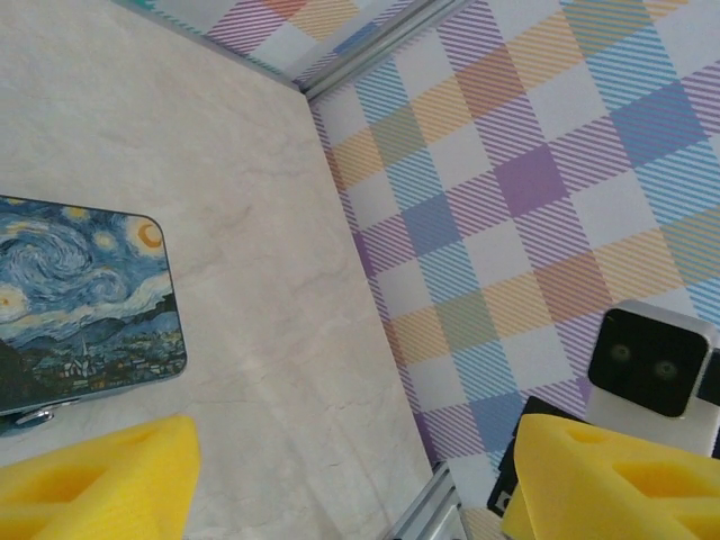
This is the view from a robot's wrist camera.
[request] Distance of pixel (74, 177) from the lens? No need to be exact.
[reply] Around 39 cm
[request] Relative to pixel (19, 412), how far back does pixel (457, 127) sit? No need to be exact.
[reply] Around 50 cm
[request] What is the distance between the camera and pixel (520, 181)? No need to be exact.
[reply] Around 70 cm
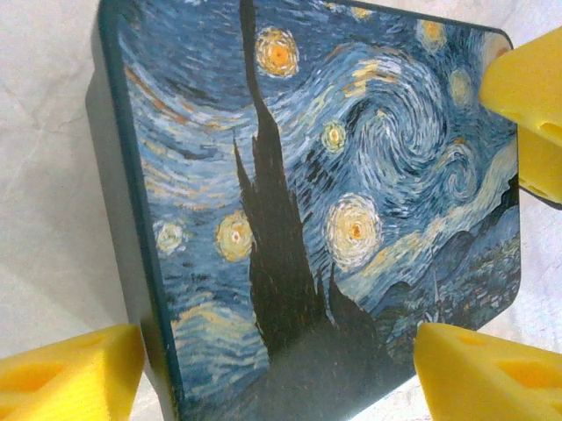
[request] Distance of pixel (18, 224) from the lens? No need to be exact.
[reply] Around 12 cm
[request] What is the distance between the camera and pixel (35, 364)? No need to be exact.
[reply] Around 7 cm
